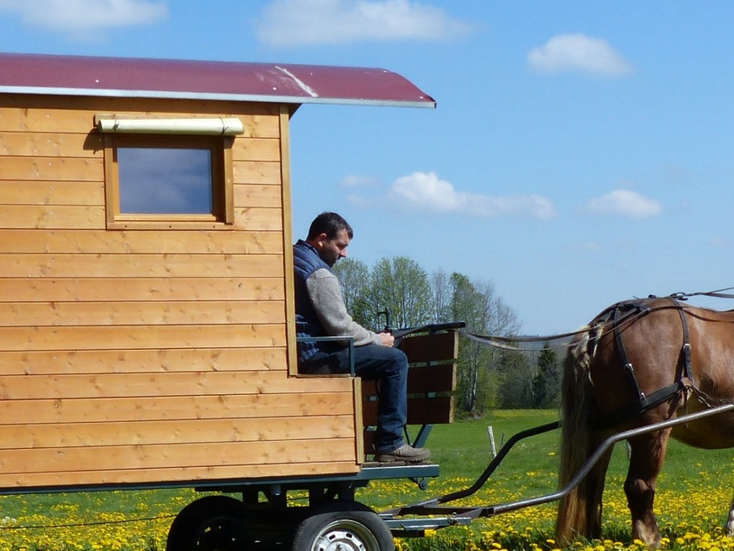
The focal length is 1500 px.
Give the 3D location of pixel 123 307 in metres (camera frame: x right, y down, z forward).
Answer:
(-1.64, 0.21, 9.96)

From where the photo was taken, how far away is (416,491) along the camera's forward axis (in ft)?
88.5

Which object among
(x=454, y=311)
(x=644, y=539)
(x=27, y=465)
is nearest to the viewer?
(x=27, y=465)

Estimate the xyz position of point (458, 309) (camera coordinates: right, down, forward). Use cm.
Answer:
(339, 130, 5664)

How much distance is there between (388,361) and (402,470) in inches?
31.6

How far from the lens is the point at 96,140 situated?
10.0m

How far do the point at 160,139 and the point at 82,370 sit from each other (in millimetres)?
1692

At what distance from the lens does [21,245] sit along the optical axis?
383 inches

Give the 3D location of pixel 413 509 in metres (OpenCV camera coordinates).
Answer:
(0.35, 1.76, 11.26)

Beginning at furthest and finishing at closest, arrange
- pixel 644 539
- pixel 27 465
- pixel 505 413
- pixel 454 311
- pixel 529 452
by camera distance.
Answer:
1. pixel 505 413
2. pixel 454 311
3. pixel 529 452
4. pixel 644 539
5. pixel 27 465

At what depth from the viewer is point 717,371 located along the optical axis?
1209 cm

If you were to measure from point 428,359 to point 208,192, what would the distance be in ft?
7.91

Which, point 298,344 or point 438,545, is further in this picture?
point 438,545

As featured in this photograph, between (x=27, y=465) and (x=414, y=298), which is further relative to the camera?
(x=414, y=298)

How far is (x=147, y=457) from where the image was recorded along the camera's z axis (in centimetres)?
988

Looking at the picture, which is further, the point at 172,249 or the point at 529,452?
the point at 529,452

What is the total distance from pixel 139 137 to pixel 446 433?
43.6m

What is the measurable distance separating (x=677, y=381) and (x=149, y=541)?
218 inches

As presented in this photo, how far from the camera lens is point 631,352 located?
11707mm

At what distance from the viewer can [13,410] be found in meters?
9.57

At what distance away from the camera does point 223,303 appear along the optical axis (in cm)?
1027

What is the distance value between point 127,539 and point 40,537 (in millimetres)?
1515

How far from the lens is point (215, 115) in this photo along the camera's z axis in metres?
10.3
